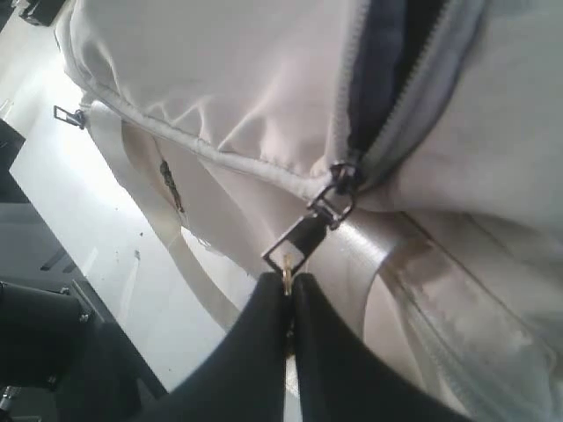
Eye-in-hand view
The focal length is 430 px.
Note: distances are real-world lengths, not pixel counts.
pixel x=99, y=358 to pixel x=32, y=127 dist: 77.5 centimeters
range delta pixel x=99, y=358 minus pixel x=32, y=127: -57.9 centimeters
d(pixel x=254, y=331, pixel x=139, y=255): 44.4 centimeters
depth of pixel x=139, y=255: 49.9 centimeters
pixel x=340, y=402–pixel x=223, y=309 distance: 31.9 centimeters
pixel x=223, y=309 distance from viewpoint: 36.8 centimeters
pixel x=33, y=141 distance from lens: 97.5 centimeters
